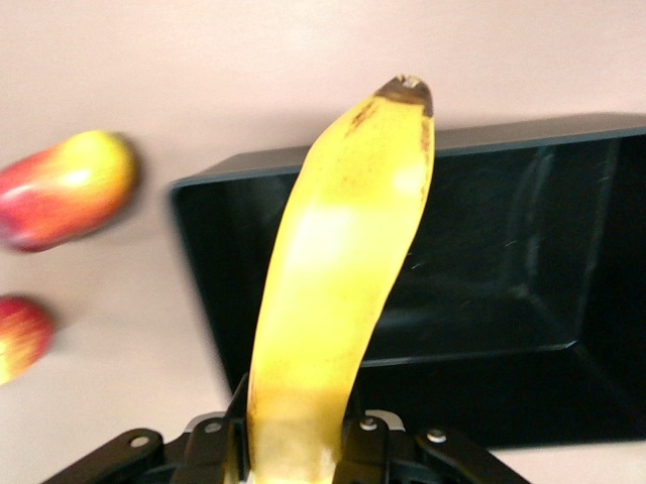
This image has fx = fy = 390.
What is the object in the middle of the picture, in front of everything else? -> a banana
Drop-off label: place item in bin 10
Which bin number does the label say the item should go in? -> The label says the item should go in bin 10.
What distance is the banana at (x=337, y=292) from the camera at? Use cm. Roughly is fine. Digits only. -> 11
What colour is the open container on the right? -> black
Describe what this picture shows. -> A black gripper holds a banana in front of an empty black tray, with two red and yellow fruits on a pale surface to the left.
